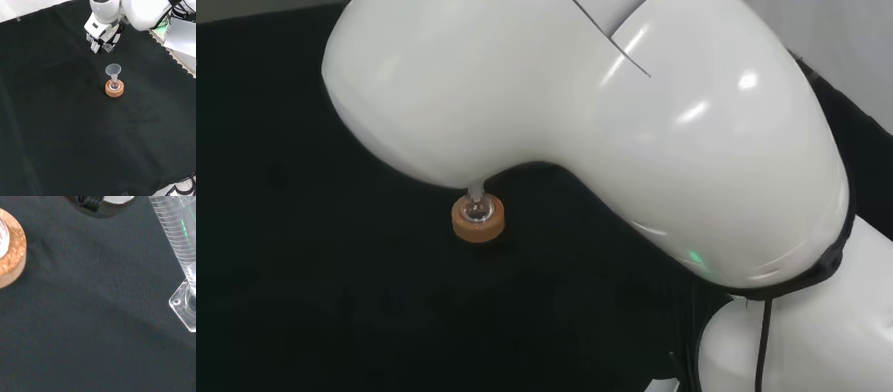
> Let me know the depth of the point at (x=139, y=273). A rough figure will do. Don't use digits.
thirty-one centimetres
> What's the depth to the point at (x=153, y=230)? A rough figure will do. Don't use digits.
thirty-four centimetres
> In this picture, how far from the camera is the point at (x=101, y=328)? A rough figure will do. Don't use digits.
twenty-seven centimetres
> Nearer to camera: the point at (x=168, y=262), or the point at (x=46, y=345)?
the point at (x=46, y=345)
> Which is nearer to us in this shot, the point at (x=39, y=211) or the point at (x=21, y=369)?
the point at (x=21, y=369)
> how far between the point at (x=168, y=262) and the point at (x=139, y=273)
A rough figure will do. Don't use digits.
five centimetres
